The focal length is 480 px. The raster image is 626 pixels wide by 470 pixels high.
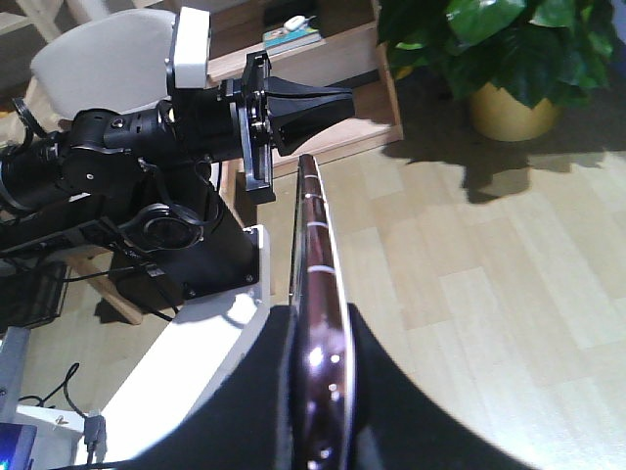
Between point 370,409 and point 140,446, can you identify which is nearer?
point 370,409

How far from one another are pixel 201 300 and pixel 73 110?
1159 millimetres

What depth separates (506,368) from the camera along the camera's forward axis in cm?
118.9

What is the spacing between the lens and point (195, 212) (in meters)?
0.429

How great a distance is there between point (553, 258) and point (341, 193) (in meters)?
0.710

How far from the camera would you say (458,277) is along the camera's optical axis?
138.1 centimetres

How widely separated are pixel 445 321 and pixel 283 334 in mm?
1283

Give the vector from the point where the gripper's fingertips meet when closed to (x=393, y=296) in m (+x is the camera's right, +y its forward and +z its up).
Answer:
(0.225, 1.278, -0.190)

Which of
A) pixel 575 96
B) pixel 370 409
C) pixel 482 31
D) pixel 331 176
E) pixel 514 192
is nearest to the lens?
pixel 370 409

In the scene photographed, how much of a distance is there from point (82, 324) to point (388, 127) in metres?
1.291

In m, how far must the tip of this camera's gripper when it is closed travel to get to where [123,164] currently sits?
0.326

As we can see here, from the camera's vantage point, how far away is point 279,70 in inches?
76.42

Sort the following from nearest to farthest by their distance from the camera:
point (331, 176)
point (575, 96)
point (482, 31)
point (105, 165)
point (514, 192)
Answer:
point (105, 165) < point (482, 31) < point (575, 96) < point (514, 192) < point (331, 176)

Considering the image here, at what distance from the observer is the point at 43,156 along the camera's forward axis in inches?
15.76

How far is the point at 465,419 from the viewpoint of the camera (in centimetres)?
113.8

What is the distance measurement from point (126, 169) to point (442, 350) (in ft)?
3.465

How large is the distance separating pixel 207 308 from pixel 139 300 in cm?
124.7

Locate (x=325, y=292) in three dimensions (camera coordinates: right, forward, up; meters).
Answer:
(0.002, 0.104, -0.015)

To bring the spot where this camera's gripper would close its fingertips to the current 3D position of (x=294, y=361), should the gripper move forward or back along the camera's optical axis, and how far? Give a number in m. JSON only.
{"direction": "back", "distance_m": 0.033}

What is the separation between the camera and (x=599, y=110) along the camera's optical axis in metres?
1.627

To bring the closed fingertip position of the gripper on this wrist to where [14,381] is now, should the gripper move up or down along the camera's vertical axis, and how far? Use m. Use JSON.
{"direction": "down", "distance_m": 0.106}

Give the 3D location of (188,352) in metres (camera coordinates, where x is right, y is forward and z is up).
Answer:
(-0.131, 0.499, -0.137)

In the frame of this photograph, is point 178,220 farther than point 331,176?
No

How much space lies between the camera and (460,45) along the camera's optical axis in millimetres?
1188

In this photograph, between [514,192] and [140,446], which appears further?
[514,192]

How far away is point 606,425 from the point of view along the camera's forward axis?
1056 millimetres

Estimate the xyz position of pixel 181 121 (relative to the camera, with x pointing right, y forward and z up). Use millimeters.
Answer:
(-108, 389, 79)
